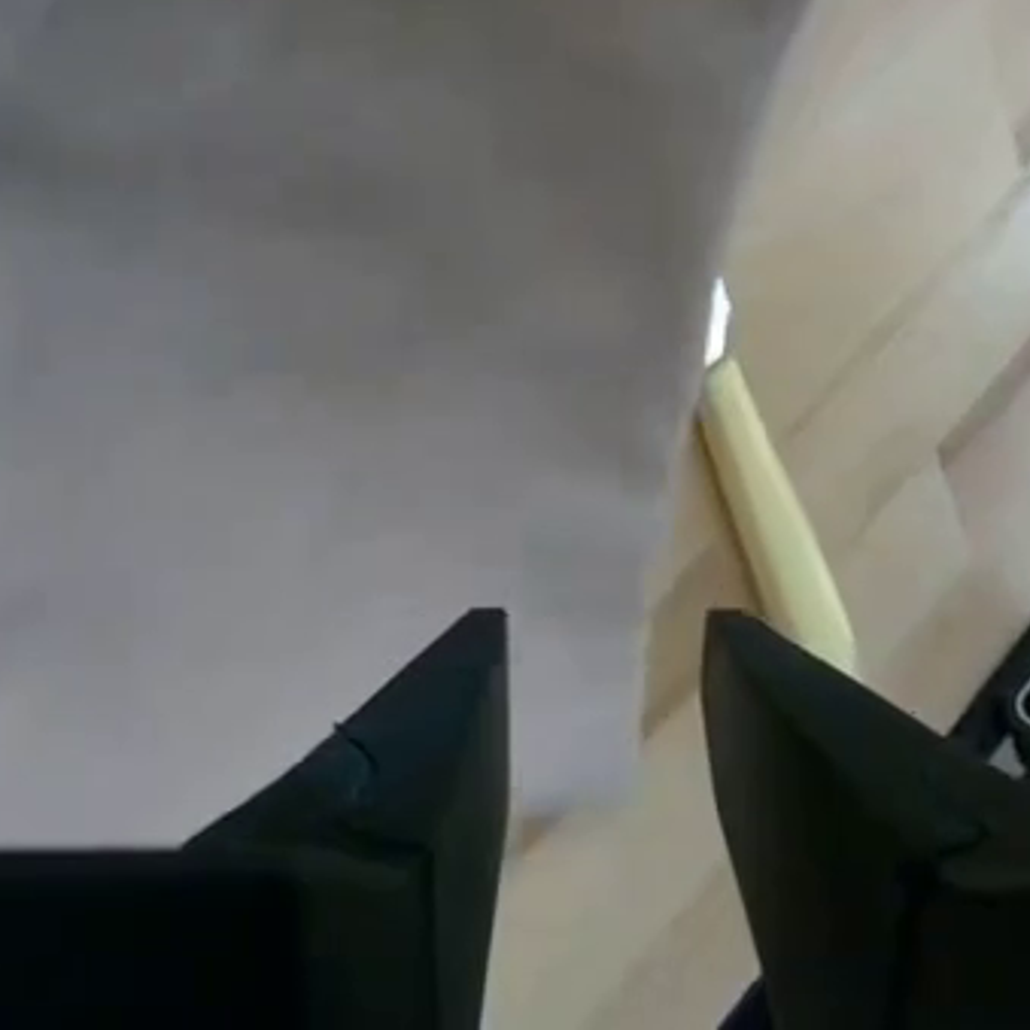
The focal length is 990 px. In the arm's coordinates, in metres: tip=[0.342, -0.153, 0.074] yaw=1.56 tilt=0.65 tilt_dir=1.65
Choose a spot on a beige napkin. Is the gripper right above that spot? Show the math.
Beige napkin: pixel (223, 223)
Where the gripper would land: (335, 510)
Gap right in the picture ≈ -0.016 m
Gap up in the picture ≈ 0.047 m
Picture right, in the arm's axes = (cos(yaw), sin(yaw)) = (cos(1.56), sin(1.56)) = (0.011, 1.000)
Picture up, in the arm's axes = (-sin(yaw), cos(yaw)) = (-1.000, 0.011)
Move = gap right × picture right + gap up × picture up = -0.016 × (0.011, 1.000) + 0.047 × (-1.000, 0.011) = (-0.047, -0.015) m
Target = tip + move = (0.342, -0.153) + (-0.047, -0.015) = (0.295, -0.168) m
Distance to move = √((-0.047)² + (-0.015)²) = 0.049 m
Lined up (within 0.02 m)? 0.049 ≥ 0.02, so no
